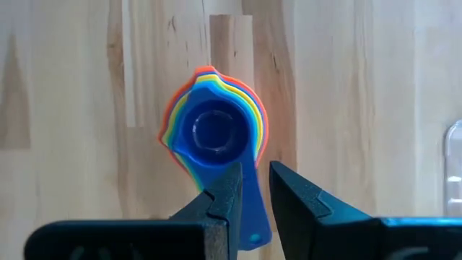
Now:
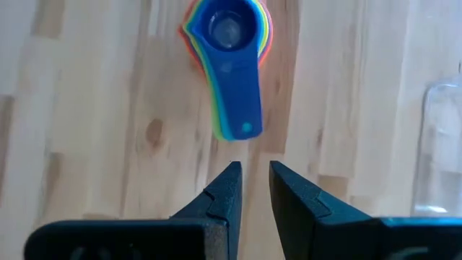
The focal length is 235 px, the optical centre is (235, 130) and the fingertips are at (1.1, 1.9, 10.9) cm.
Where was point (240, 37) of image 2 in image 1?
[232, 141]
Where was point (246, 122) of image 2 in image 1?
[253, 233]
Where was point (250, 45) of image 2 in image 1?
[243, 153]
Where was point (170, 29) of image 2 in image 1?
[152, 117]
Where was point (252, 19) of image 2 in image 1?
[243, 125]
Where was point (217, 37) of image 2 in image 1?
[205, 143]
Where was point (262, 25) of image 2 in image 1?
[255, 128]
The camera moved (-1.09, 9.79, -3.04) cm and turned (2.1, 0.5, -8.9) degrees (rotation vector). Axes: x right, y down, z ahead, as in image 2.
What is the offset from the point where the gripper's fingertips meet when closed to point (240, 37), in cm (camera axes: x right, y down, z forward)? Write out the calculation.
Same point in image 1: (232, 141)
Lens distortion: small
With the camera's turn undone = (232, 141) rotated by (-2.1, -0.5, 8.9) degrees = (228, 149)
Parallax in y = 149 - 37 = 112 px
Pixels from centre = 149 - 130 = 19 px
Depth = (focal length * move down - pixels from centre * move ahead) / parallax = (235 * 9.79 - 19 * (-3.04)) / 112 = (2300.65 - (-57.76)) / 112 = 2358.41 / 112 = 21.1 cm
Right of the camera = (x - centre x) * depth / focal length = (240 - 235) * 21.1 / 235 = 0.4 cm
Down from the camera = (y - centre y) * depth / focal length = (37 - 130) * 21.1 / 235 = -8.4 cm
From the fingertips = (right, down, depth) - fingertips = (0.4, -8.4, 21.1) - (1.1, 1.9, 10.9) = (-0.7, -10.3, 10.2) cm
Is that point where the fingertips would close? no
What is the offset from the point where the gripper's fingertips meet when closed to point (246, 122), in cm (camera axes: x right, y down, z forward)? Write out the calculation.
Same point in image 1: (253, 233)
Lens distortion: small
With the camera's turn undone = (253, 233) rotated by (-2.1, -0.5, 8.9) degrees = (234, 245)
Parallax in y = 245 - 122 = 123 px
Pixels from centre = 245 - 130 = 115 px
Depth = (focal length * move down - pixels from centre * move ahead) / parallax = (235 * 9.79 - 115 * (-3.04)) / 123 = (2300.65 - (-349.6)) / 123 = 2650.25 / 123 = 21.5 cm
Right of the camera = (x - centre x) * depth / focal length = (246 - 235) * 21.5 / 235 = 1.0 cm
Down from the camera = (y - centre y) * depth / focal length = (122 - 130) * 21.5 / 235 = -0.7 cm
From the fingertips = (right, down, depth) - fingertips = (1.0, -0.7, 21.5) - (1.1, 1.9, 10.9) = (-0.1, -2.6, 10.6) cm
Is that point where the fingertips would close? no
